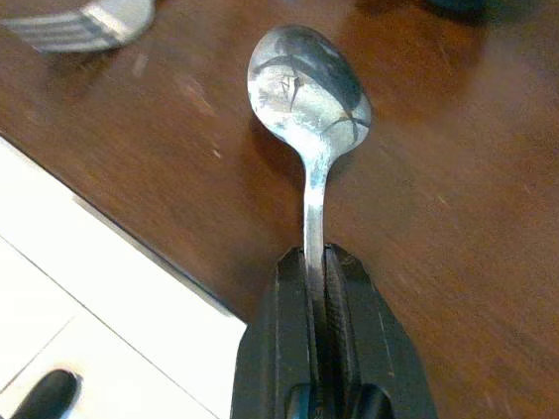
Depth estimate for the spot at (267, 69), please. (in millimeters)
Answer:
126 mm
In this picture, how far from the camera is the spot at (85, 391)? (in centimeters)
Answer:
66.3 cm
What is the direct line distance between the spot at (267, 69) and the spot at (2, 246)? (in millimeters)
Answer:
818 mm
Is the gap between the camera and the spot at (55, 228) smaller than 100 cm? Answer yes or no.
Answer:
yes
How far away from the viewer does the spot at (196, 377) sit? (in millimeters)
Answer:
700 mm
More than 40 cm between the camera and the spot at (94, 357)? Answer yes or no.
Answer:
yes
